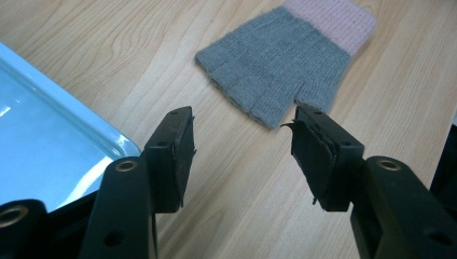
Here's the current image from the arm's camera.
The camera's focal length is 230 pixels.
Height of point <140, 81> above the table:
0 mm
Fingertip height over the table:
75 mm
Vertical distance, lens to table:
173 mm
